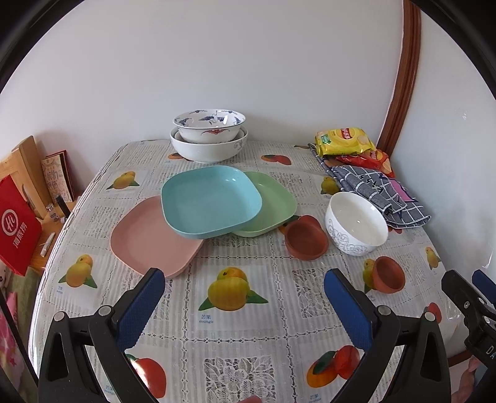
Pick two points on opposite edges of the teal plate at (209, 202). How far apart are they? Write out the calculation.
True size ≈ 14.5 cm
Edge pixels: (163, 212), (258, 191)
Apparent size = √((258 − 163)² + (212 − 191)²) = 97 px
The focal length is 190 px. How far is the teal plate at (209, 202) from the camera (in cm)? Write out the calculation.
Depth = focal length × true size / apparent size = 190 × 14.5 / 97 = 28.4 cm
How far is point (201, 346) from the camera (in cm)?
18.0
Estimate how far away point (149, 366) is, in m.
0.149
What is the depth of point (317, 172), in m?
0.479
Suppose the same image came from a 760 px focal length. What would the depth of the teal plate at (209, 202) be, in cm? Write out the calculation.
Depth = focal length × true size / apparent size = 760 × 14.5 / 97 = 113.6 cm
